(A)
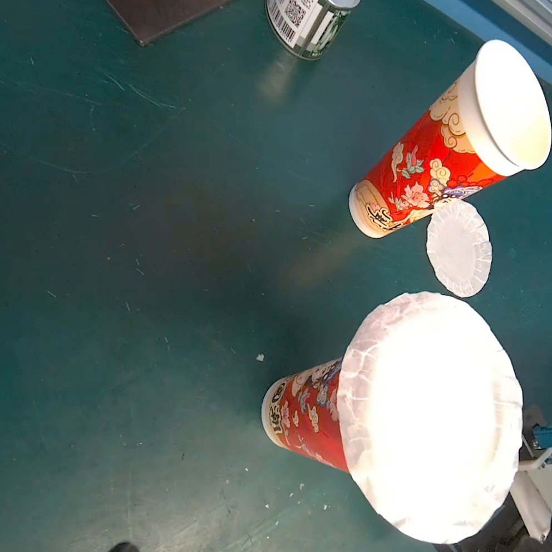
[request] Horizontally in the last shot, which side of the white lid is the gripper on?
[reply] left
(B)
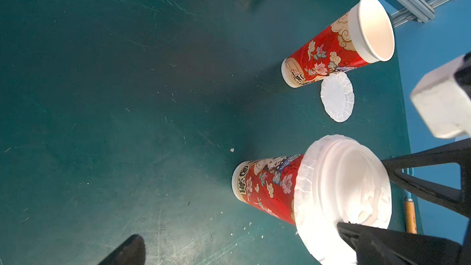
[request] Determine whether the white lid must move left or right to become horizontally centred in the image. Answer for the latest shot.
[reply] left
